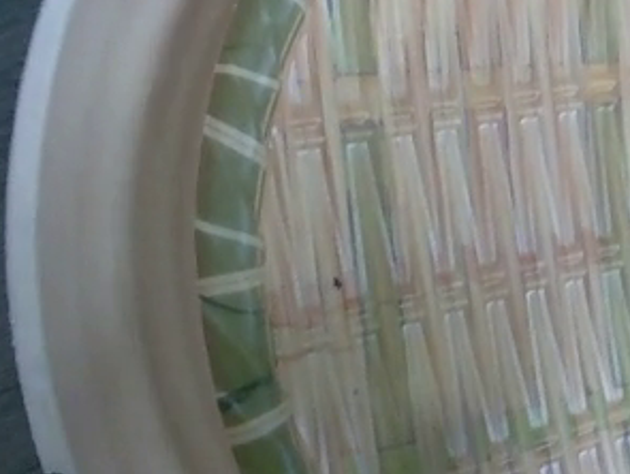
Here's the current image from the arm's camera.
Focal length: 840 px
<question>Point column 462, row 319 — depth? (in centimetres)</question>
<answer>12.7</answer>
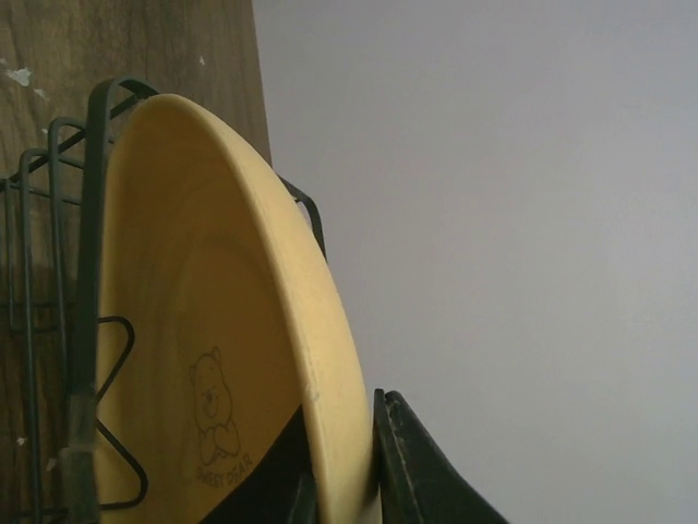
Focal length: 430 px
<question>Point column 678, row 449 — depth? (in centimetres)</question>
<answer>45.2</answer>
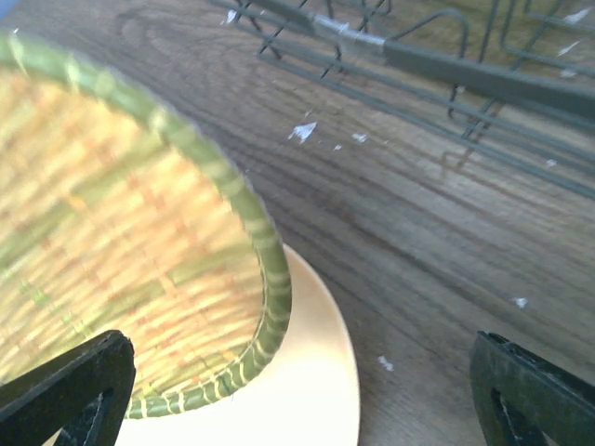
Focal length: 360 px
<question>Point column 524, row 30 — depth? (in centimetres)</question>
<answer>24.7</answer>
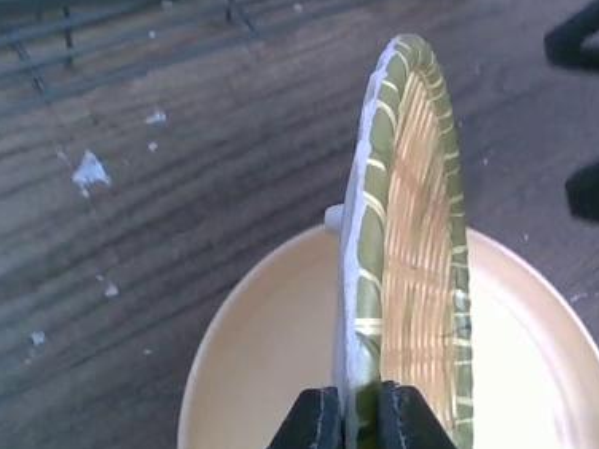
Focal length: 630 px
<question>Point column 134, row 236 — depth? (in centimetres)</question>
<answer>28.6</answer>
